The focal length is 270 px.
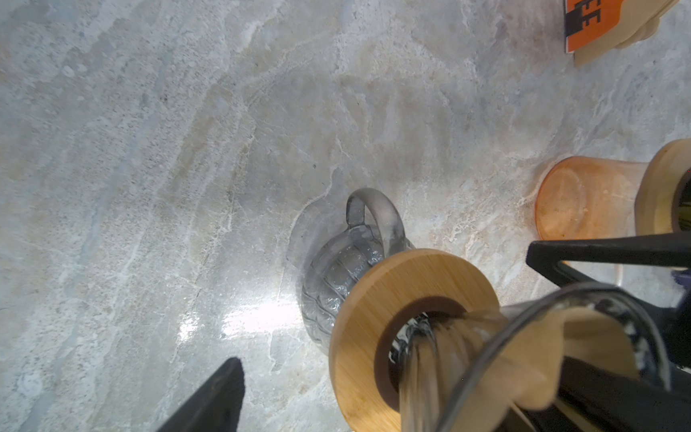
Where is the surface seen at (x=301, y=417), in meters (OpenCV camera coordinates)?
(-0.039, 0.166, 0.237)

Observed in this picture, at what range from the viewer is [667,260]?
11.1cm

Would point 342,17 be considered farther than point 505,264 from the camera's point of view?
No

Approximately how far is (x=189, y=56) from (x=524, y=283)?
0.38 meters

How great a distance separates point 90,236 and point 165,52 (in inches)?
4.97

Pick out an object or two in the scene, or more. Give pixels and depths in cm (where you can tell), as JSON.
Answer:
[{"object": "orange translucent cup", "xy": [582, 199], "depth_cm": 25.0}, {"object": "ribbed glass carafe", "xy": [335, 274]}, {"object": "dripper", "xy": [385, 287], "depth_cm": 12.7}]

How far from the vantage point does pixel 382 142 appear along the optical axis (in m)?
0.24

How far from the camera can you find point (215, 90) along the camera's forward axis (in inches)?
7.67

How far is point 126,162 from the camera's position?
18.3cm

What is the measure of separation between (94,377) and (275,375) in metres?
0.12

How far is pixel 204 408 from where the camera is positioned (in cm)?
7.0

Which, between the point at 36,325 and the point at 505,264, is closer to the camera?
the point at 36,325

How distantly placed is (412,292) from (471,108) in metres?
0.21

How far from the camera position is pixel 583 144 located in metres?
0.31

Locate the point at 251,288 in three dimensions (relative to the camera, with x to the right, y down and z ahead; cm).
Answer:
(-7.5, 5.4, 21.5)

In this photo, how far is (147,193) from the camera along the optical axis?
0.19 metres

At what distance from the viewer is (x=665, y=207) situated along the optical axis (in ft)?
0.66
